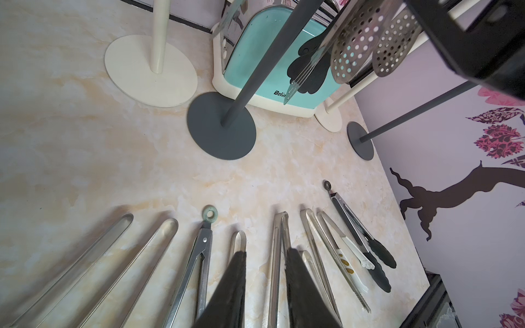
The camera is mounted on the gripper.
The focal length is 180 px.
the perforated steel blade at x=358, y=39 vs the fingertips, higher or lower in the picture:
higher
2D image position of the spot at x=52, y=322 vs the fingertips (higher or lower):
lower
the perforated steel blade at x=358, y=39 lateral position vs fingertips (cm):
7.3 to the right
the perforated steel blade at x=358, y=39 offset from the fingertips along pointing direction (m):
0.103
